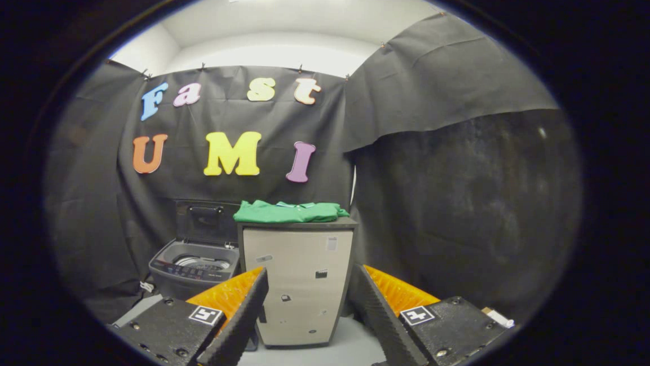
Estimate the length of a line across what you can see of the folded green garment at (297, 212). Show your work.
Physical span ≈ 38.3 cm
Endpoints: (237, 210), (348, 215)
Span in the image = √((348 − 237)² + (215 − 210)²) = 111 px
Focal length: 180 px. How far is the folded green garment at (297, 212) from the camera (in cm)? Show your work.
Distance = focal length × physical span ÷ span in the image = 180 × 38.3 ÷ 111 = 62.1 cm
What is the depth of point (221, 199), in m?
1.056
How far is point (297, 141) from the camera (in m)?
1.143
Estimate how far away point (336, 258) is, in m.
0.559
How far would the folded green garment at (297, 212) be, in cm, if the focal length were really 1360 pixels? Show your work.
Distance = focal length × physical span ÷ span in the image = 1360 × 38.3 ÷ 111 = 469.3 cm
